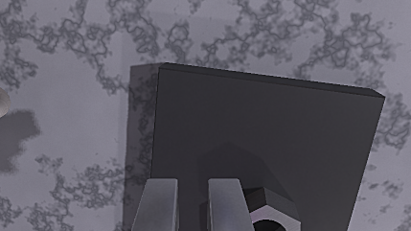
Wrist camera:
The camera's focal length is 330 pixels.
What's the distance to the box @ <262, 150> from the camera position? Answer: Approximately 204 millimeters
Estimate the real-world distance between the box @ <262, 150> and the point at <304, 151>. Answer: Approximately 25 millimeters
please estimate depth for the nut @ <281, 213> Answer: Approximately 193 millimeters
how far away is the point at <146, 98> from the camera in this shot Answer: Approximately 224 millimeters
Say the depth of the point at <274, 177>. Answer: Approximately 208 millimeters
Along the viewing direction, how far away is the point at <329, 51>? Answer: Approximately 204 millimeters
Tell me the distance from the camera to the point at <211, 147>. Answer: Approximately 206 millimeters
